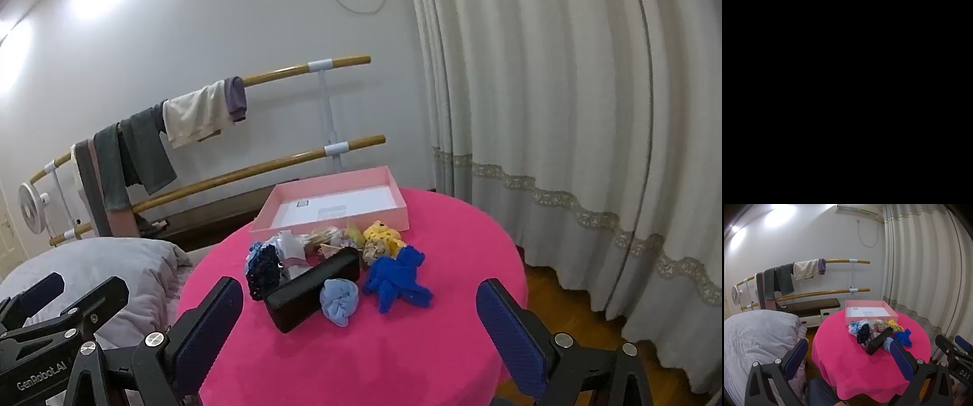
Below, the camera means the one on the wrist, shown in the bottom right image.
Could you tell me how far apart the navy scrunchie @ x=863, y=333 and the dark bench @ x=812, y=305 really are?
140.1 cm.
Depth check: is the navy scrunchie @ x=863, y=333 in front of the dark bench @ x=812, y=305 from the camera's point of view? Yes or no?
Yes.
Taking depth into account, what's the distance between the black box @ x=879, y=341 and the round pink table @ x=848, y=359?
13.0 cm.
